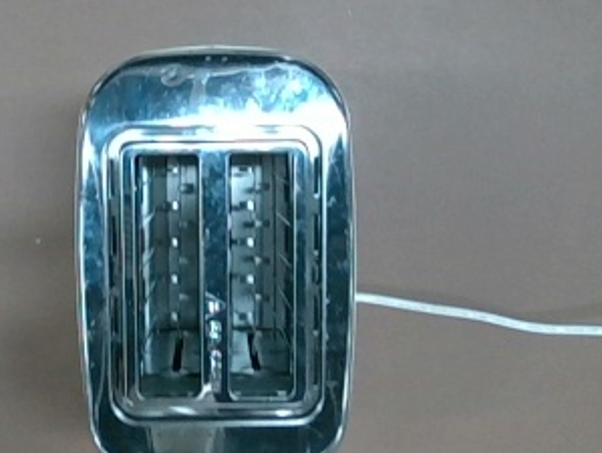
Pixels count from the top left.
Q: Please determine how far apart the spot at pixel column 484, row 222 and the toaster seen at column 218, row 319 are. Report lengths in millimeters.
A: 274 millimeters
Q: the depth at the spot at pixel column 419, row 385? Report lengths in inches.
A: 25.1 inches
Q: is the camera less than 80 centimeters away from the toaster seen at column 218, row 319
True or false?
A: true
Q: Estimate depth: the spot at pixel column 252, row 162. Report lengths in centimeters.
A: 45.9 centimeters
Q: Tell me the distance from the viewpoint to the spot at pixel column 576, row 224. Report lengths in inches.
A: 25.1 inches
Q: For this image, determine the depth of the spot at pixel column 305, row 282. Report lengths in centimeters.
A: 44.5 centimeters
